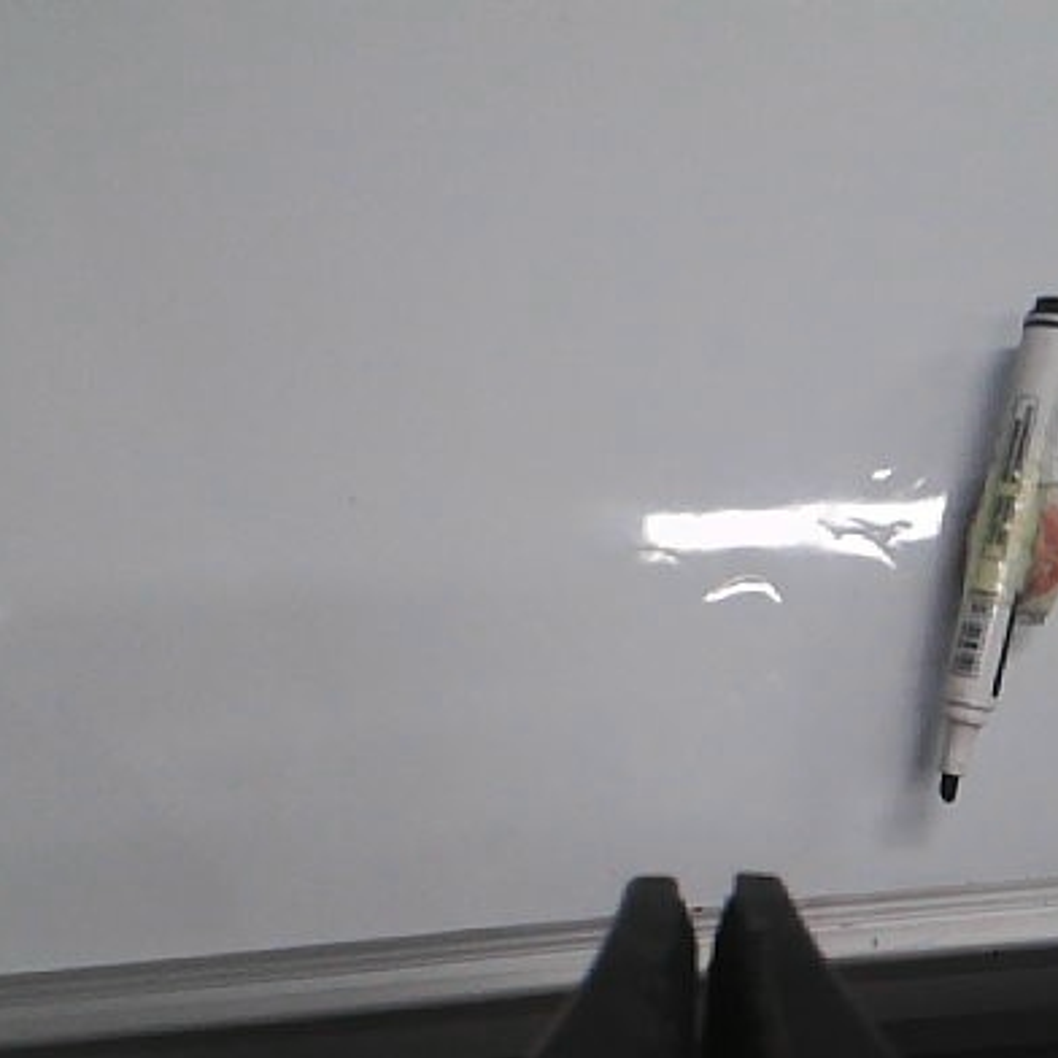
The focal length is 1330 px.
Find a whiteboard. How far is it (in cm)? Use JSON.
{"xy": [416, 430], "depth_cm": 35.6}
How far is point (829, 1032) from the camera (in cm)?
8.6
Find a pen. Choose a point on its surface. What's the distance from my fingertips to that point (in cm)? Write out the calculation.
Where the fingertips would meet: at (698, 972), depth ≈ 11.6 cm
Pen: at (1005, 524), depth ≈ 34.9 cm
Ahead = object depth − fingertip depth = 34.9 − 11.6 = 23.3 cm
Right of the fingertips ≈ 8.0 cm
Down from the fingertips ≈ -5.1 cm
Straight-line distance = √(ahead² + right² + down²) = √(23.3² + 8.0² + (-5.1)²) = 25.2 cm
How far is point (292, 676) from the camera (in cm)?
35.4
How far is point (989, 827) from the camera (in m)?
0.372
